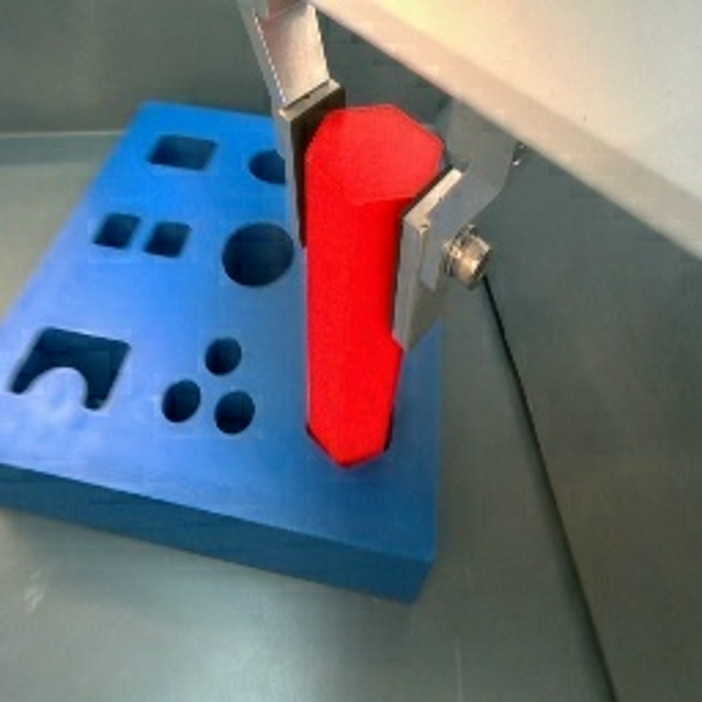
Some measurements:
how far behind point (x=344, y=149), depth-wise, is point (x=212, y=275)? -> It's 11.6cm deeper.
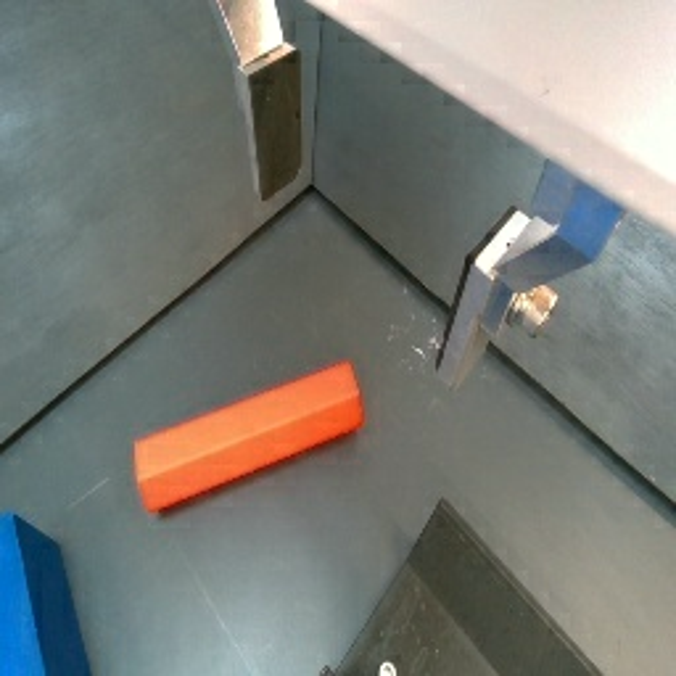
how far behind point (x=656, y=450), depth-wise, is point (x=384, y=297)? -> It's 9.0cm deeper.
